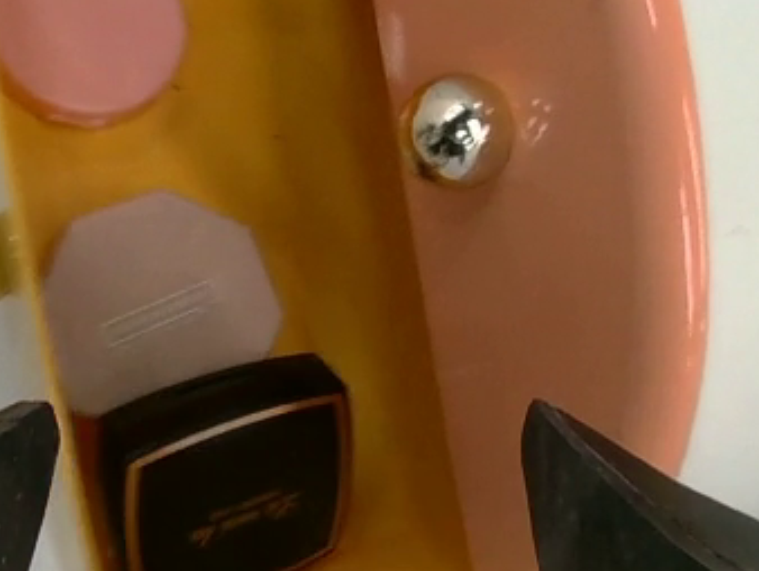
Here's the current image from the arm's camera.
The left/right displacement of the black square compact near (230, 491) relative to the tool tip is 1.8 centimetres to the left.
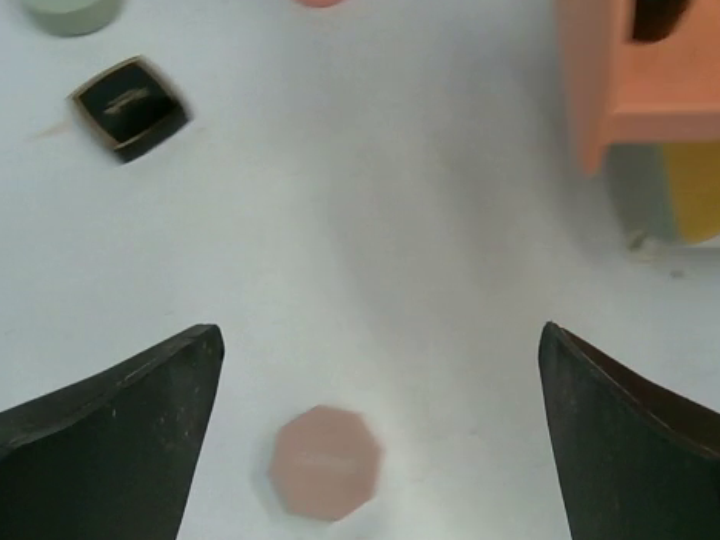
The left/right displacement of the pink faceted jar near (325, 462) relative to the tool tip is 4.1 centimetres to the left.
